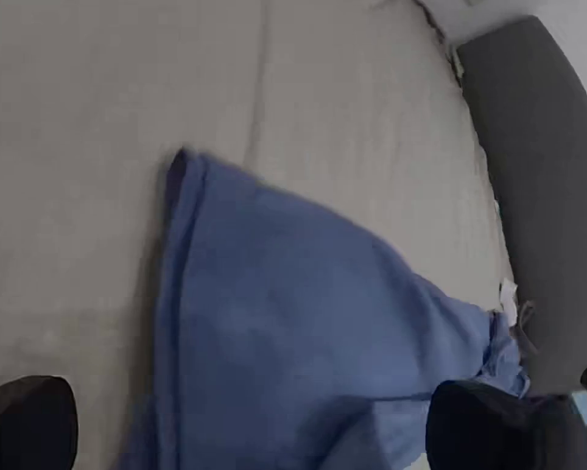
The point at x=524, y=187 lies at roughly 106.7 cm from the camera.
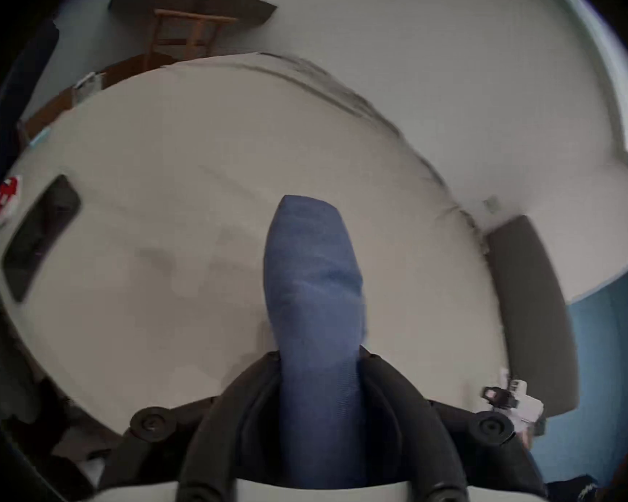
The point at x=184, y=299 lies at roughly 18.7 cm from the camera.
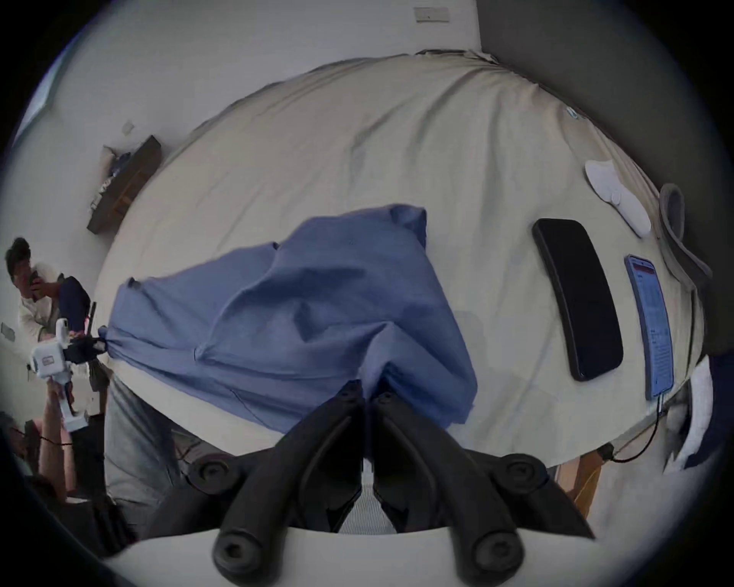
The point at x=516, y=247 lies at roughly 16.3 cm from the camera.
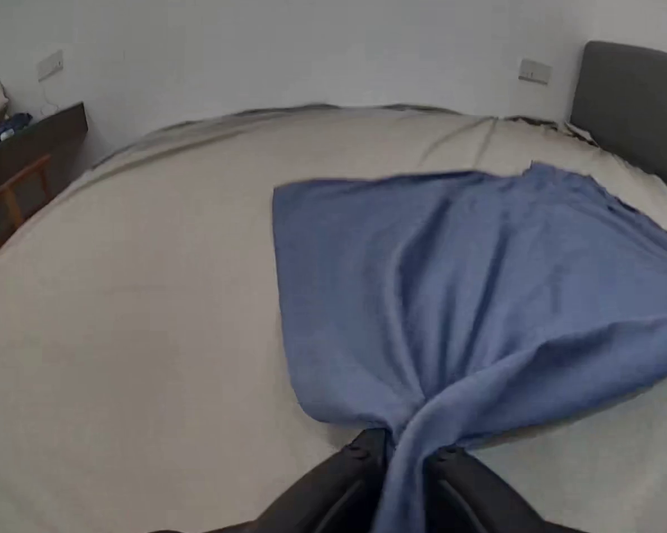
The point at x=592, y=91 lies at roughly 97.5 cm from the camera.
